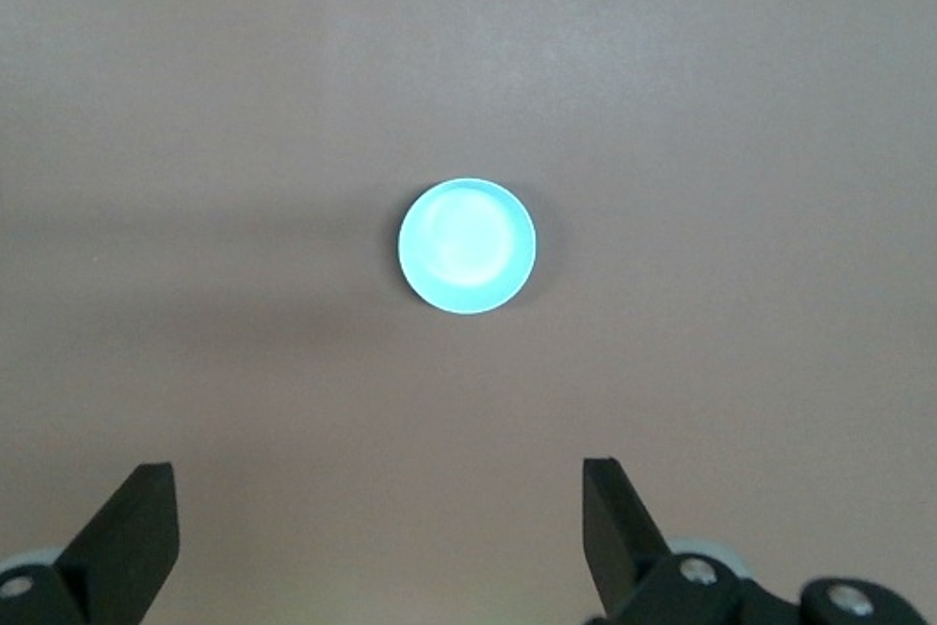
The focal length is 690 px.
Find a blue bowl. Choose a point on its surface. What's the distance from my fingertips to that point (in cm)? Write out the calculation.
Where the fingertips would meet: pixel (380, 472), depth: about 16.4 cm
Blue bowl: pixel (466, 245), depth: about 63.1 cm
Forward = object depth - fingertip depth = 63.1 - 16.4 = 46.7 cm
Right of the fingertips: about 4.8 cm
Down from the fingertips: about -3.7 cm
Straight-line distance = sqrt(forward^2 + right^2 + down^2) = sqrt(46.7^2 + 4.8^2 + (-3.7)^2) = 47.1 cm
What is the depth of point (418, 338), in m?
0.65
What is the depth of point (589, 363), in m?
0.66
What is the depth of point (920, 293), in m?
0.64
